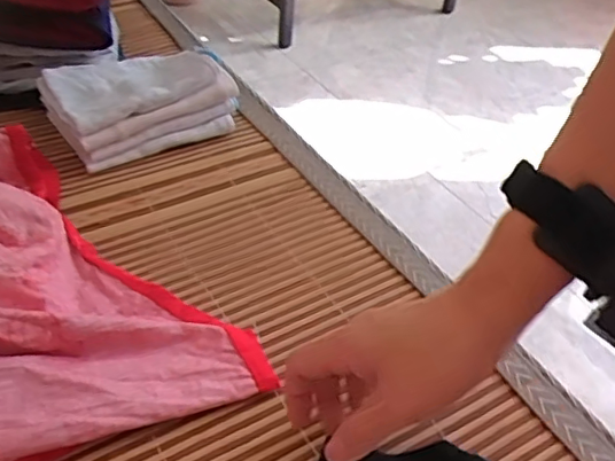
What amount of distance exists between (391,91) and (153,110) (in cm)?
132.4

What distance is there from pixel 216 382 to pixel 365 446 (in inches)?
4.53

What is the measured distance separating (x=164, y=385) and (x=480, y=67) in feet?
5.700

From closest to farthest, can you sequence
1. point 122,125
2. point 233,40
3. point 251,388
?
point 251,388, point 122,125, point 233,40

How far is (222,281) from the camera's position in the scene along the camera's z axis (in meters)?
0.489

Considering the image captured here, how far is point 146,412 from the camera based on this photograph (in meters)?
0.387

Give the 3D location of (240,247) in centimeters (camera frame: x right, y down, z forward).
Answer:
(-5.3, 1.3, 51.9)

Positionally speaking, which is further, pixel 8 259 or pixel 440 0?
pixel 440 0

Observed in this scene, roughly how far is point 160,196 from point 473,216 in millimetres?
970

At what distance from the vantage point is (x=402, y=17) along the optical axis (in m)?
2.263

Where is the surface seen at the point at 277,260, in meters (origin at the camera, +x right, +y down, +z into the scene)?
(-0.023, 0.023, 0.508)

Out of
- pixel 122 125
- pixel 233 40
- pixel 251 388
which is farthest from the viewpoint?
pixel 233 40

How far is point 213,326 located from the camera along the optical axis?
44.4 cm

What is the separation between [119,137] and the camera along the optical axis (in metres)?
0.585

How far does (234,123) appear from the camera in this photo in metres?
0.637

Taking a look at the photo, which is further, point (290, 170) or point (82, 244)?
point (290, 170)

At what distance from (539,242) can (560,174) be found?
0.040 metres

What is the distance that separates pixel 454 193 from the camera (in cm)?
144.6

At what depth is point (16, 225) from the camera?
0.447m

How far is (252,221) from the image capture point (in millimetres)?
541

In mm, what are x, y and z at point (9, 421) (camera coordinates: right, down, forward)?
(-166, 106, 367)

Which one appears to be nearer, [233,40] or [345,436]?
[345,436]

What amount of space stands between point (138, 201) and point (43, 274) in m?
0.133
